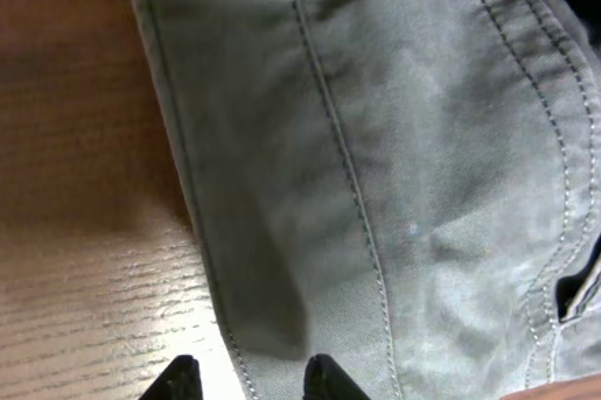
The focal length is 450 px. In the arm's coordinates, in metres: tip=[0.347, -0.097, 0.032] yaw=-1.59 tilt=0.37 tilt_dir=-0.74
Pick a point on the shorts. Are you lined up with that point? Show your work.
Shorts: at (429, 179)
Where the gripper would land: (229, 332)
Gap right in the picture ≈ 0.052 m
Gap up in the picture ≈ 0.040 m
Picture right, in the arm's axes = (cos(yaw), sin(yaw)) = (cos(-1.59), sin(-1.59)) = (-0.019, -1.000)
Picture up, in the arm's axes = (-sin(yaw), cos(yaw)) = (1.000, -0.019)
Move = gap right × picture right + gap up × picture up = 0.052 × (-0.019, -1.000) + 0.040 × (1.000, -0.019) = (0.039, -0.053) m
Target = tip + move = (0.347, -0.097) + (0.039, -0.053) = (0.386, -0.150) m
Length of the move = √(0.039² + (-0.053)²) = 0.066 m
Lined up (within 0.02 m)? 0.066 ≥ 0.02, so no
